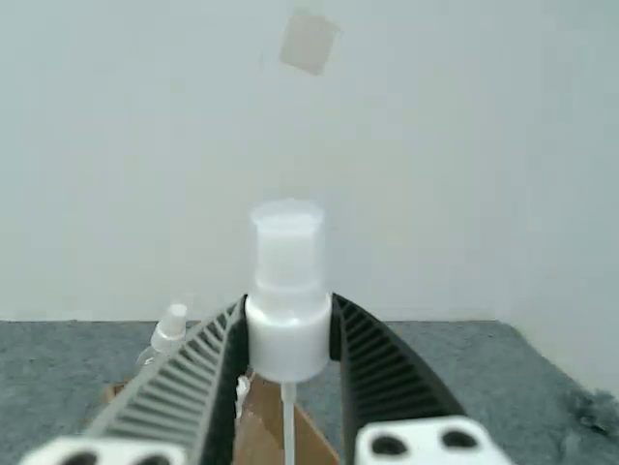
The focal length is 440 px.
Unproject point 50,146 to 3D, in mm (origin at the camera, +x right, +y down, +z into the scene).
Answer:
(-273, -95, 465)

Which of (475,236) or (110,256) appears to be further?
(475,236)

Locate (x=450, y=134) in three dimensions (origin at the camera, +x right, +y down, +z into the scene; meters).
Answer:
(0.198, -0.143, 0.611)

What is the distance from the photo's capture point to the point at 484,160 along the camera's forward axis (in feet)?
2.139

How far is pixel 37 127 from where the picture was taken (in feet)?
1.486

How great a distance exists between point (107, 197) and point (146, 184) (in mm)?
45

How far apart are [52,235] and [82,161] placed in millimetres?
99

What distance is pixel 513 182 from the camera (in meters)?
0.692

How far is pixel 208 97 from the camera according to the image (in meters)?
0.496

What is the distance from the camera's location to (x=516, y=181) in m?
0.694

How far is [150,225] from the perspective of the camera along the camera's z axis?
0.544m

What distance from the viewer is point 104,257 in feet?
1.788

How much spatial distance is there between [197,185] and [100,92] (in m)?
0.144

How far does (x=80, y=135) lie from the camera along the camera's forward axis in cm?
47.0

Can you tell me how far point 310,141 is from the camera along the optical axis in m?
0.556

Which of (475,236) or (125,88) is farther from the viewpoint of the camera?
(475,236)

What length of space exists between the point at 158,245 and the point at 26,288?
160 millimetres

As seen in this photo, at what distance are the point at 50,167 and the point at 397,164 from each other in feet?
1.394

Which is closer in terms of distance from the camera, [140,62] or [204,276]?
[140,62]

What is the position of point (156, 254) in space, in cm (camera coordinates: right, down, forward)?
(-19.7, 2.3, 56.6)
